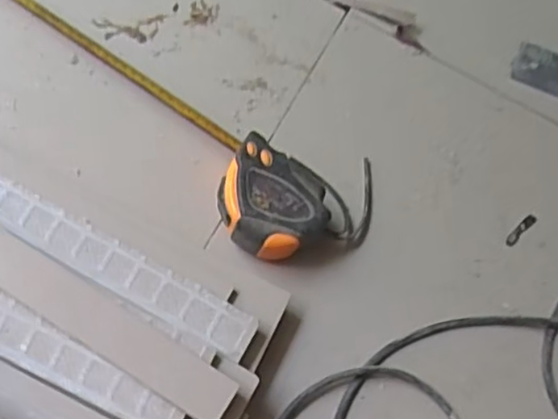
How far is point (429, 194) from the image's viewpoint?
1.970 feet

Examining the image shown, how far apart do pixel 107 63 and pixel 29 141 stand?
0.324 ft

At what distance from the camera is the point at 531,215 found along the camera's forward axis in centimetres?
61.2

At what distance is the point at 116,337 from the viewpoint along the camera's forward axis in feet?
1.470

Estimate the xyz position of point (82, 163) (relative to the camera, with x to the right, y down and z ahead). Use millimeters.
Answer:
(-173, -40, 542)

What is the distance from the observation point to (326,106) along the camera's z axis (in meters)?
0.612

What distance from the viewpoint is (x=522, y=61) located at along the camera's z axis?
665 mm

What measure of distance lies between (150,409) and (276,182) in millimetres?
208

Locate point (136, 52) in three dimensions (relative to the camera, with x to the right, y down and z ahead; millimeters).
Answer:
(-132, -138, 584)

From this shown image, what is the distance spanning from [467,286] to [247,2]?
12.72 inches

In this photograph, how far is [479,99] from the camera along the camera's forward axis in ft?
2.106

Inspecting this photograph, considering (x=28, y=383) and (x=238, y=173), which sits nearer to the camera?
(x=28, y=383)

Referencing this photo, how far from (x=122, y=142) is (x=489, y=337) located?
1.163ft

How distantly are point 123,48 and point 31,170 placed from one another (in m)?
0.143

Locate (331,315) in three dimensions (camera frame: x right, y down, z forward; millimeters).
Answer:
(40, 90, 539)

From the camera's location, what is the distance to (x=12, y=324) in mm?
435

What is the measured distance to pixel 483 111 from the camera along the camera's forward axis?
63.7cm

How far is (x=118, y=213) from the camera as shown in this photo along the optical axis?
0.536 meters

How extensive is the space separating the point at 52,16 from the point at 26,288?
26.1 cm
